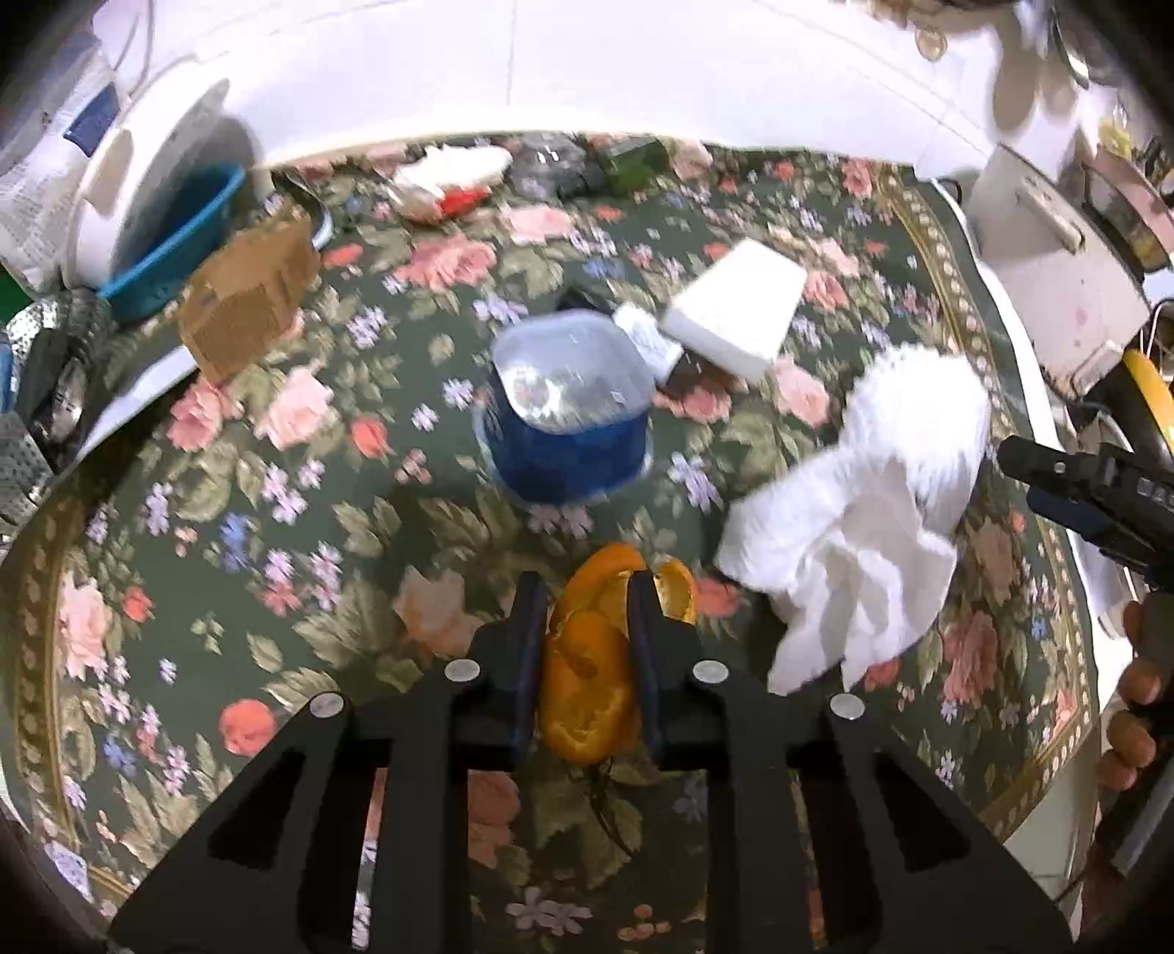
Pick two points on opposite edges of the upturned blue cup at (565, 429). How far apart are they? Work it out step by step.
Real span ≈ 7.5 cm
Opposite edges: (557, 505), (579, 310)
Apparent span = √((579 - 557)² + (505 - 310)²) = 196 px
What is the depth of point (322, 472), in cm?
16.4
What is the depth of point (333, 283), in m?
0.220
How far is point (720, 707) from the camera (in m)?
0.069
